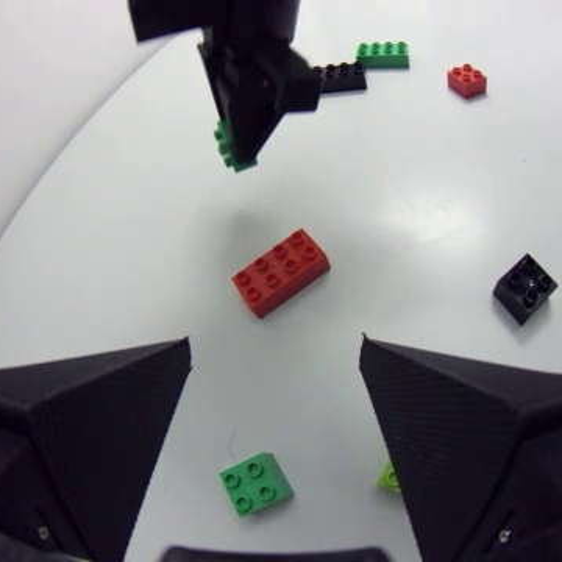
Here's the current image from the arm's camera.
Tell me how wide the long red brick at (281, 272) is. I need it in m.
0.037 m
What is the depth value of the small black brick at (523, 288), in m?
0.178 m
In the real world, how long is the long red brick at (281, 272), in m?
0.062 m
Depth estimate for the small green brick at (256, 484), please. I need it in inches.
6.8 in
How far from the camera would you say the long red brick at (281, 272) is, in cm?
24.3 cm
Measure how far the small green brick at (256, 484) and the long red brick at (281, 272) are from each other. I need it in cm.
14.0 cm
